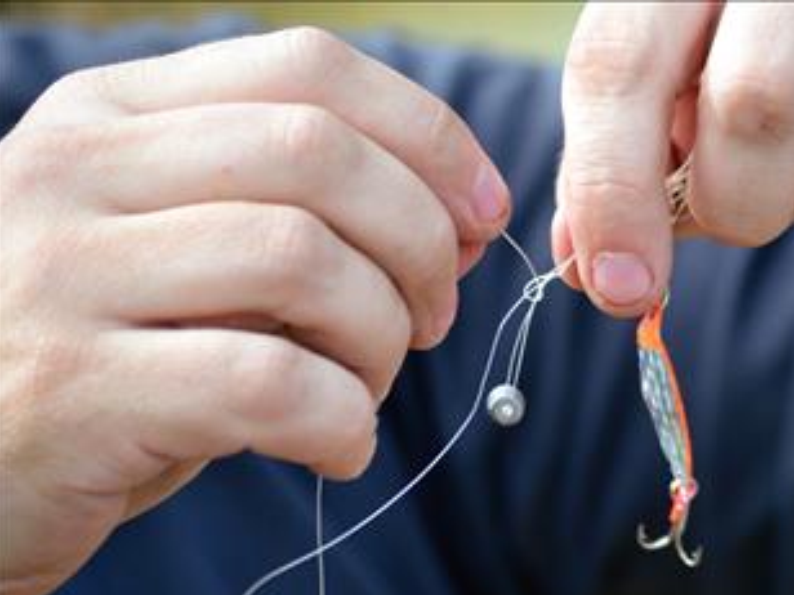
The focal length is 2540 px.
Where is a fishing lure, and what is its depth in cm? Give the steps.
Position in the image: (671, 400)
Endpoints: (666, 184), (687, 565)
Size in the image = √((687 - 666)² + (565 - 184)²) = 382 px
True size ≈ 6.4 cm
Depth = focal length · true size / size in the image = 2540 · 6.4 / 382 = 42.6 cm
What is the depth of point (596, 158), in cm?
41.1
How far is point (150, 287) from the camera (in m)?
0.375
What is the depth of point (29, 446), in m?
0.374
